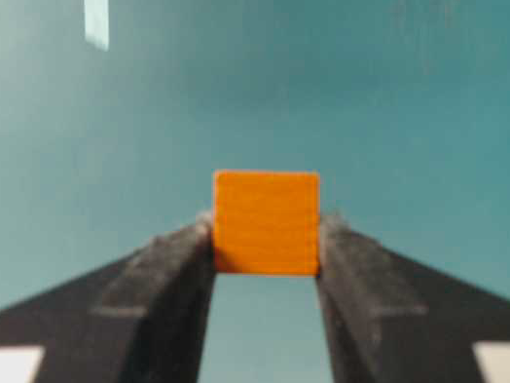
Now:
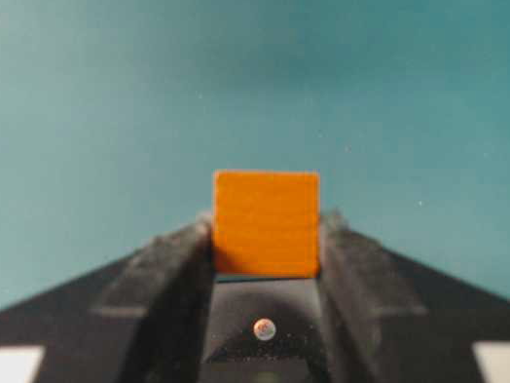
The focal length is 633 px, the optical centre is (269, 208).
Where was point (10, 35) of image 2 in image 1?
out of view
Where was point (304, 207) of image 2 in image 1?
moved
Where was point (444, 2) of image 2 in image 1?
[454, 208]
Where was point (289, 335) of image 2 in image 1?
out of view
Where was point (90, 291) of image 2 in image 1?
on the gripper
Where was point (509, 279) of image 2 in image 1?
out of view
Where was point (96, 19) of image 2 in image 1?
[91, 218]
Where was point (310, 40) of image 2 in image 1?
hidden
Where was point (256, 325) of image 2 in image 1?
out of view
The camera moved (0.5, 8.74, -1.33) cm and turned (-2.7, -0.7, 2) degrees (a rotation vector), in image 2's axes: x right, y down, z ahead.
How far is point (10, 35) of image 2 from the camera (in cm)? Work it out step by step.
Same point in image 1: out of view, so can't triangulate
Estimated depth ≈ 31.4 cm
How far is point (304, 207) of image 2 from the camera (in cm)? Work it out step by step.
Same point in image 1: it moved, so can't triangulate
Estimated depth ≈ 15.0 cm
